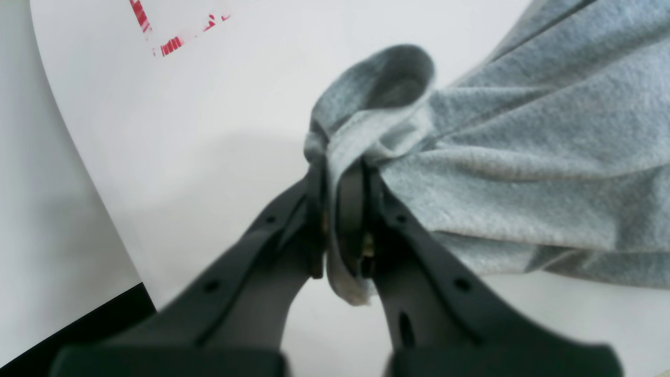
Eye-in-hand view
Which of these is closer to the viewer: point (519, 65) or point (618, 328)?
Point (519, 65).
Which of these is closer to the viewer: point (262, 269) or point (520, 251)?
Point (262, 269).
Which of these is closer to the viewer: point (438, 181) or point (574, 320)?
Point (438, 181).
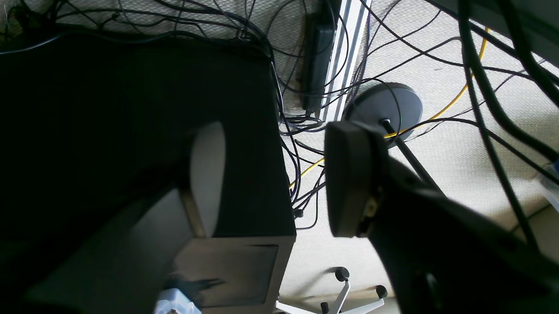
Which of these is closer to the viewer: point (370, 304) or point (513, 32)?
Point (513, 32).
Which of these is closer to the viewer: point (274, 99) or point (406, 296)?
Point (406, 296).
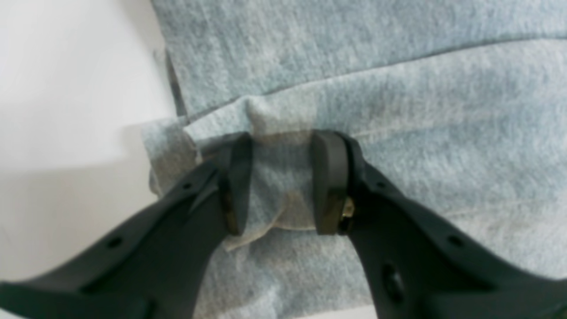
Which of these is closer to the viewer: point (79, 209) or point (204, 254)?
Point (204, 254).
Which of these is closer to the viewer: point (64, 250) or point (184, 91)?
Point (184, 91).
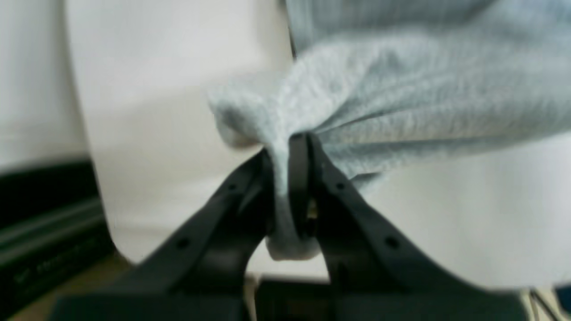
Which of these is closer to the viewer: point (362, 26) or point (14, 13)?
Point (362, 26).
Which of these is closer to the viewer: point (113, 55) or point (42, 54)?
Point (113, 55).
